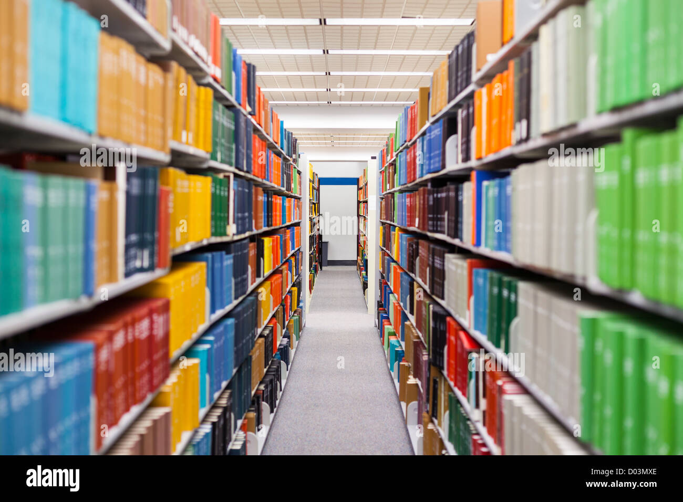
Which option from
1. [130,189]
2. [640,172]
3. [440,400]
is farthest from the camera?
[440,400]

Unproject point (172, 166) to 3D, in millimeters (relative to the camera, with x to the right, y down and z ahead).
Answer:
(-827, -415, 2266)

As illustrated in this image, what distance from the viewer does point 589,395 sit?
1.13 metres

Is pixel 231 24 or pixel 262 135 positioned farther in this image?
pixel 231 24

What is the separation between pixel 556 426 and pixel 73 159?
1.68m

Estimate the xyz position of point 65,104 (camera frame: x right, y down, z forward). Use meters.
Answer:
(-0.62, -0.33, 1.04)

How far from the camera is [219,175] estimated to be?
242cm

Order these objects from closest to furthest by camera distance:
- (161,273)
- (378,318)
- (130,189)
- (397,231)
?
(130,189), (161,273), (397,231), (378,318)

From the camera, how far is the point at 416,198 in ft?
12.1

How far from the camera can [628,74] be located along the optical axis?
38.8 inches

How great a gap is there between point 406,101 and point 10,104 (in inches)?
362

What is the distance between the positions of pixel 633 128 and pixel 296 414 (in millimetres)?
3451

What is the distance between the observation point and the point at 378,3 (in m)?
5.20

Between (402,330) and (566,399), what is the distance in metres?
3.37

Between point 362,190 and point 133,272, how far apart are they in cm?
962

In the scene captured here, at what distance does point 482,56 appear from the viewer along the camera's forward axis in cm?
211

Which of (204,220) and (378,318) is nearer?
(204,220)

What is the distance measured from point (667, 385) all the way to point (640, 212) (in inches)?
13.6

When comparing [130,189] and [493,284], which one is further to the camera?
[493,284]

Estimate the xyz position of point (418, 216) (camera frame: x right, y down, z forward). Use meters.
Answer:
(0.60, -0.27, 3.58)

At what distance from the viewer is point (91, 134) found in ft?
3.77

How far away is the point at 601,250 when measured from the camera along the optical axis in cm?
109

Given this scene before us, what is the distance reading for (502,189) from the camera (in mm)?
1776
